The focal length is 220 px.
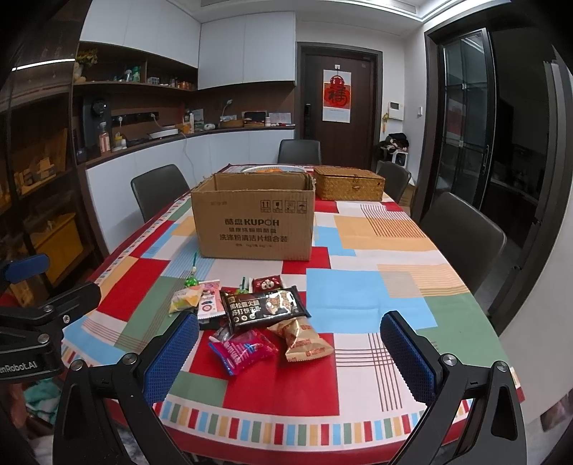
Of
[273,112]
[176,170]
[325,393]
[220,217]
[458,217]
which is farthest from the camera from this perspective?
[273,112]

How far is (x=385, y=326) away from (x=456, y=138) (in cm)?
199.6

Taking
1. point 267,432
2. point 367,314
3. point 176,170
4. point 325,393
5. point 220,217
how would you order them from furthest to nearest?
point 176,170 → point 220,217 → point 367,314 → point 325,393 → point 267,432

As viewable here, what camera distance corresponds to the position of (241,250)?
44.1 centimetres

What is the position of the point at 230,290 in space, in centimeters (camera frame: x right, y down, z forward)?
(-10.5, 7.8, 37.6)

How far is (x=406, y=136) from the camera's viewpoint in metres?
2.013

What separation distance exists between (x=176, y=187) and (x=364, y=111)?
7.552ft

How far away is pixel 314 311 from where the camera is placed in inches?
13.25

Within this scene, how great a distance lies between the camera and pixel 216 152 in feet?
6.902

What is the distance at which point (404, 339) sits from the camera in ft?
0.267

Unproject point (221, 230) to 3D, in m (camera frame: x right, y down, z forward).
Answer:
(-0.134, -0.031, 0.417)

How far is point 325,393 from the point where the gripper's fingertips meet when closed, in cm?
16.9

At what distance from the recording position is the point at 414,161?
6.229 feet

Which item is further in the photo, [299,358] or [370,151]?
[370,151]

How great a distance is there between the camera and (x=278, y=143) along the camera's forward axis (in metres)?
2.047

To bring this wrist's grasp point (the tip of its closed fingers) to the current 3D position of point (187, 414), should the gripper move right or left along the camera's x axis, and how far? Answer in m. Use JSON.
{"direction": "left", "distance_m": 0.121}

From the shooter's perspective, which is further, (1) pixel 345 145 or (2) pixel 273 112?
(1) pixel 345 145

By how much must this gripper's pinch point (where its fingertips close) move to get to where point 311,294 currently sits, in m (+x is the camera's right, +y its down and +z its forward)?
(0.035, 0.046, 0.240)

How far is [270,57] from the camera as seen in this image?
5.116ft

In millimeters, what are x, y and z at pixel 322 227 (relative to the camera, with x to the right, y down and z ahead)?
(89, -51, 590)

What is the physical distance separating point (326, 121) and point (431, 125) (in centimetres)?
124.6

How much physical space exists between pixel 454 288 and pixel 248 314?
412 mm

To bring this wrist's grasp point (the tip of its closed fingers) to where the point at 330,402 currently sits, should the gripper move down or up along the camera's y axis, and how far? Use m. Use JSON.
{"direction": "down", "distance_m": 0.144}

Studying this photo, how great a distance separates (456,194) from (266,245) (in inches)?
69.14

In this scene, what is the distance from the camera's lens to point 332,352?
10.33 inches

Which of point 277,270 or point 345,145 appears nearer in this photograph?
point 277,270

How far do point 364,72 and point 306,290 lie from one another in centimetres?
279.7
